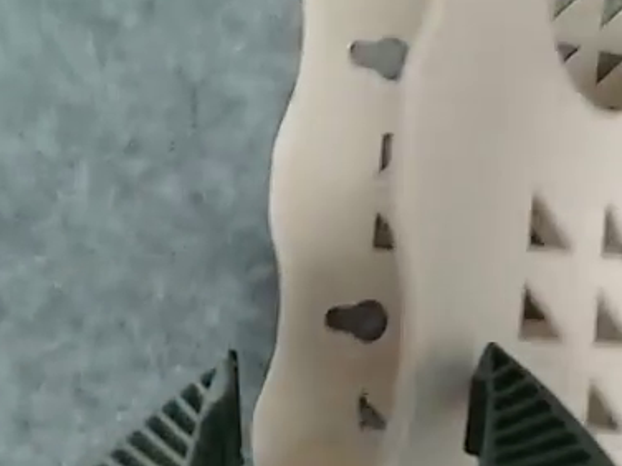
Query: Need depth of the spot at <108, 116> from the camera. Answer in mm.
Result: 178 mm
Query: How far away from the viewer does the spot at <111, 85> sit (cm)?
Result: 17.7 cm
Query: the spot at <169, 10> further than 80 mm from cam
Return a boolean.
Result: true
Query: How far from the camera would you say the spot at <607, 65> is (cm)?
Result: 21.3 cm
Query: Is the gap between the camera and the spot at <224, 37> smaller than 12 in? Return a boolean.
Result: true
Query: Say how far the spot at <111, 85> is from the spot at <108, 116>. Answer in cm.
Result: 0.7 cm
